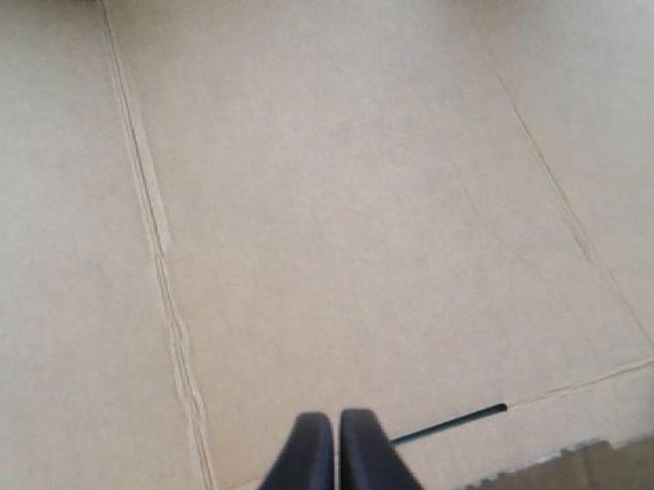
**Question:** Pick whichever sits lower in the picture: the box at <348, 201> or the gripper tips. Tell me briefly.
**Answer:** The gripper tips are lower in the picture.

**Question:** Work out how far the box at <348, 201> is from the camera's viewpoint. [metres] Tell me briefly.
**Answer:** About 0.320 metres.

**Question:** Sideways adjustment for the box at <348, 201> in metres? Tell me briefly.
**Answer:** 0.010 metres to the right, more or less.

